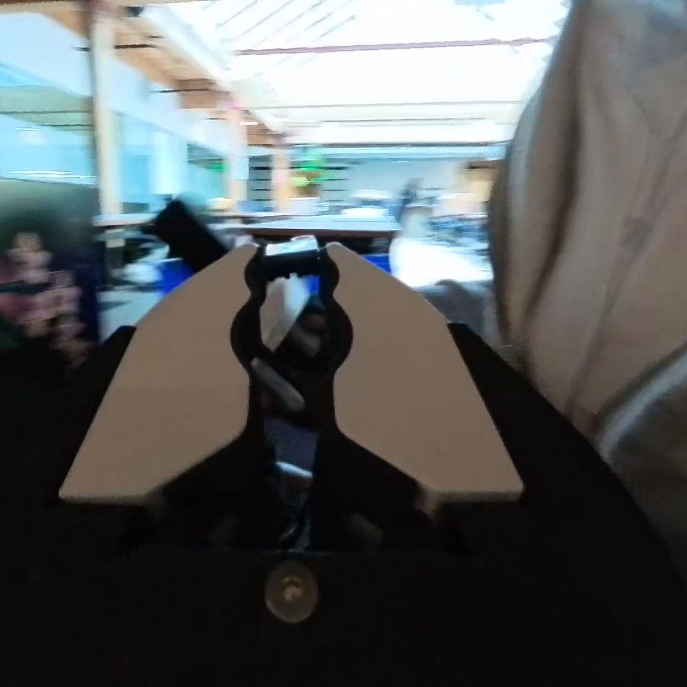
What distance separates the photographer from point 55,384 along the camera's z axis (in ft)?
1.160

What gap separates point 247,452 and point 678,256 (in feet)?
0.595

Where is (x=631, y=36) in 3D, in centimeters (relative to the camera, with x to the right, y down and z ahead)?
(12.4, -13.6, 19.4)

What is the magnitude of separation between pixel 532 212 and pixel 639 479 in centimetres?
14.5

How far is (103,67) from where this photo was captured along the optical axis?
12.107 ft

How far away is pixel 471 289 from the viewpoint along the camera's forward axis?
37.8 cm

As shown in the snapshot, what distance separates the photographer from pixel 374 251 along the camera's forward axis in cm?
210.4

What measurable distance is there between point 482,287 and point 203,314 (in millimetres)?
320

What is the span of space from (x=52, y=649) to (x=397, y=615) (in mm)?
36

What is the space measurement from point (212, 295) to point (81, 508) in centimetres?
5.1

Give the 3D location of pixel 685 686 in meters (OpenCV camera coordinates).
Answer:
(0.034, 0.033, 0.056)

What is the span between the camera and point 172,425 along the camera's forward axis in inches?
2.89

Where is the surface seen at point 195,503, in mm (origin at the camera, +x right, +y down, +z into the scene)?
(-23, 23, 69)

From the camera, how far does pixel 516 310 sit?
28.0 centimetres

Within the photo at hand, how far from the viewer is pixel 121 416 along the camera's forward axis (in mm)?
74

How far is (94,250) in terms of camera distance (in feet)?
1.258

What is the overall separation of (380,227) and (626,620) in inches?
78.99

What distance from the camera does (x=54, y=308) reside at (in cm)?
34.0
